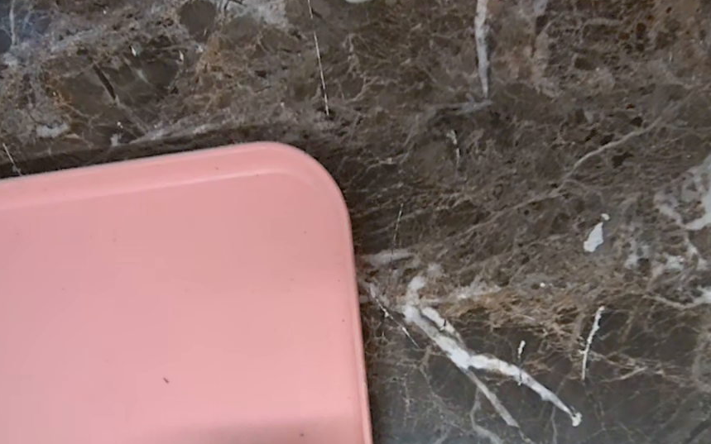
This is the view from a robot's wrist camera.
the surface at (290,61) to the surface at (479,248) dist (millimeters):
106
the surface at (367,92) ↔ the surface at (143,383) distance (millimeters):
150
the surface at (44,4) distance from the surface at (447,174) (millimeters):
191
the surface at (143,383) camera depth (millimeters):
245
